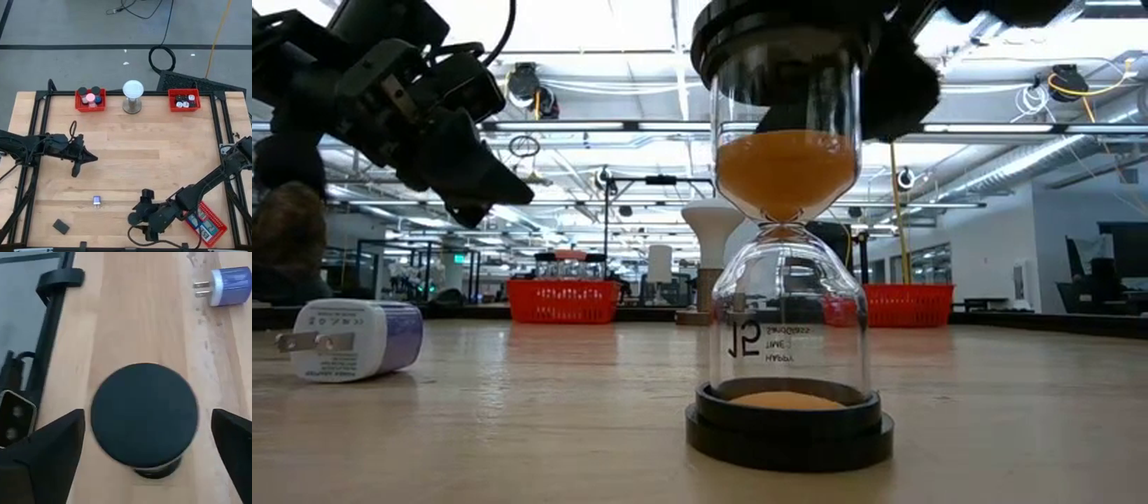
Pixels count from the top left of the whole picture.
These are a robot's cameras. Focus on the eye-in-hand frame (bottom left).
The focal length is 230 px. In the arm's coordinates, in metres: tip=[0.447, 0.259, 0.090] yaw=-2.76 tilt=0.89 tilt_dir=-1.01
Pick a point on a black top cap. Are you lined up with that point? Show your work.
Black top cap: pixel (144, 416)
Where the gripper would land if lowered vertically: (147, 419)
Gap right in the image ≈ 0.000 m
Gap up in the image ≈ -0.005 m
Image right, in the arm's axes = (cos(yaw), sin(yaw)) = (cos(-2.76), sin(-2.76)) = (-0.928, -0.372)
Image up, in the arm's axes = (-sin(yaw), cos(yaw)) = (0.372, -0.928)
Move = gap right · image right + gap up · image up = 0.000 · (-0.928, -0.372) + (-0.005) · (0.372, -0.928) = (-0.002, 0.005) m
Target = tip + move = (0.447, 0.259) + (-0.002, 0.005) = (0.445, 0.264) m
Length of the move = √((-0.002)² + 0.005²) = 0.005 m
Lined up (within 0.02 m)? 0.005 < 0.02, so yes
